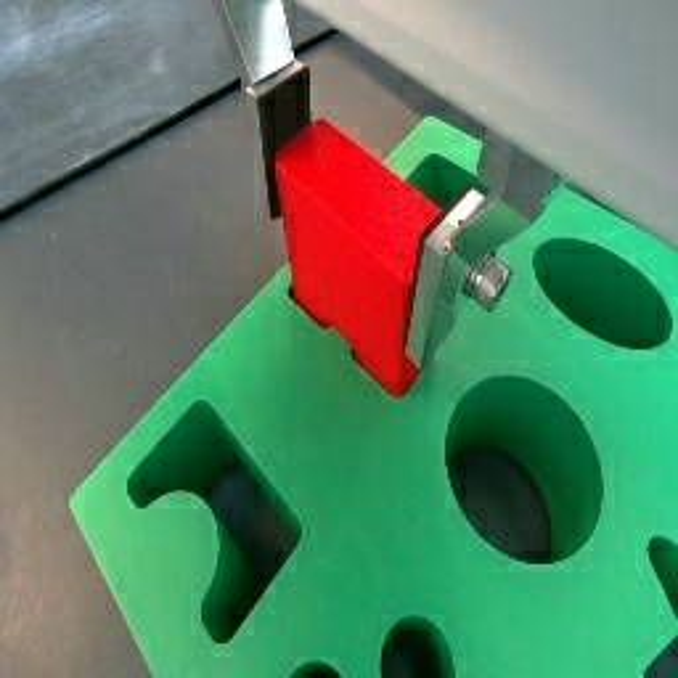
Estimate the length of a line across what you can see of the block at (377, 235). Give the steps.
Real size ≈ 6.6 cm
Endpoints: (304, 309), (420, 193)
Apparent size = sqrt((420 - 304)^2 + (309 - 193)^2) = 164 px
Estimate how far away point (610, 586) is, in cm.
12.5
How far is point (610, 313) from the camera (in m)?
0.196
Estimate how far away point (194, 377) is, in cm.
17.4
